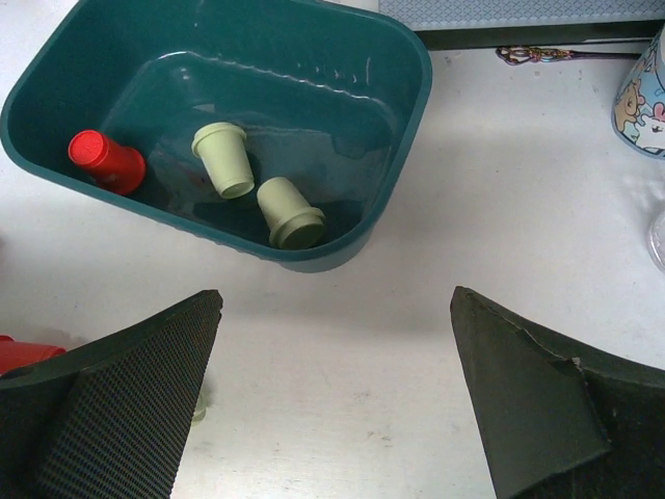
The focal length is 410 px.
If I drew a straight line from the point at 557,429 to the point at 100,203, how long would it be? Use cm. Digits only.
31
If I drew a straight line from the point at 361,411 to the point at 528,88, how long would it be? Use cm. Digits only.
25
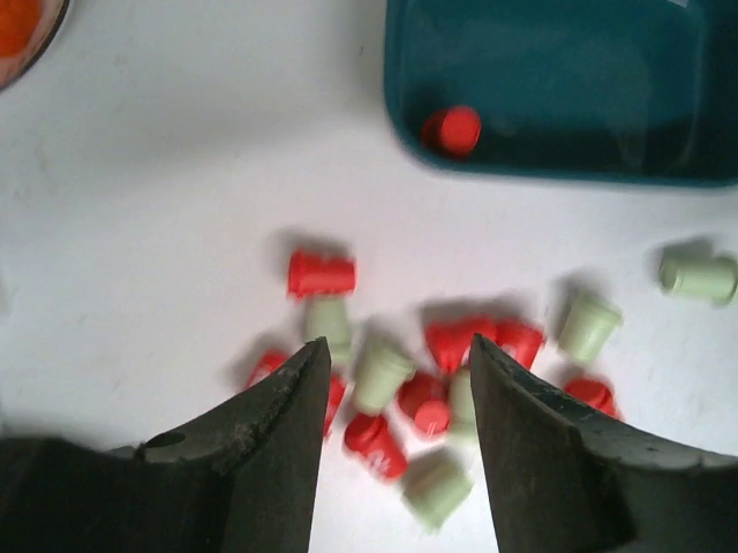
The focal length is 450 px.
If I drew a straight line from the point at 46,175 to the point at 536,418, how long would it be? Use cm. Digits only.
35
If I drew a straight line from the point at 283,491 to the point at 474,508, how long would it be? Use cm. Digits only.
29
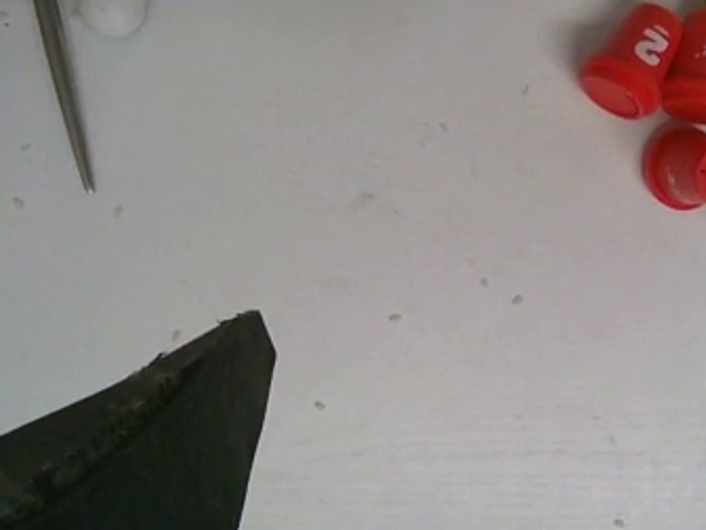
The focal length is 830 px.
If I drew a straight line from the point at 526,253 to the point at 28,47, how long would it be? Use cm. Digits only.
22
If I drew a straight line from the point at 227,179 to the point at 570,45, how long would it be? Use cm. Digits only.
16
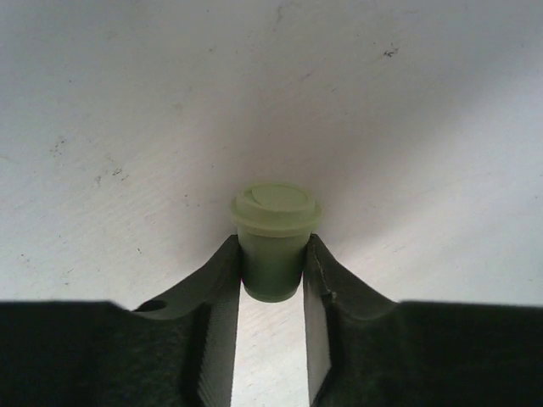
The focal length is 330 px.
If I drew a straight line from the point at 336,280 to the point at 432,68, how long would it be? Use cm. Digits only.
10
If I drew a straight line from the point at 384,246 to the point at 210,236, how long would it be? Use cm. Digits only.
8
